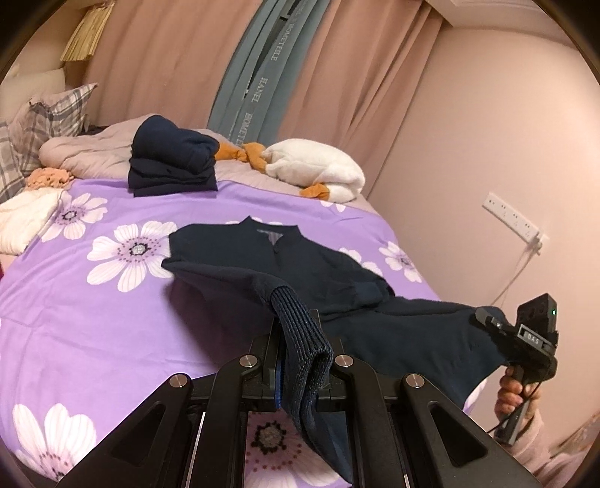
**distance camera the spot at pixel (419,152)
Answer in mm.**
Approximately 1289 millimeters.

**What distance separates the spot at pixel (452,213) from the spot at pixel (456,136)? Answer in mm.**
Roughly 488 millimeters in a straight line.

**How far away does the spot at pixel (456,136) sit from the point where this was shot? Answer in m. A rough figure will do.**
I'd say 1.00 meters.

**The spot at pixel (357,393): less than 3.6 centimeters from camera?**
No.

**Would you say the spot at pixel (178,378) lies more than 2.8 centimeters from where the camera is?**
Yes.

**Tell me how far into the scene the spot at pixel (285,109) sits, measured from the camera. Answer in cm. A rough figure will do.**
Approximately 123 centimeters.

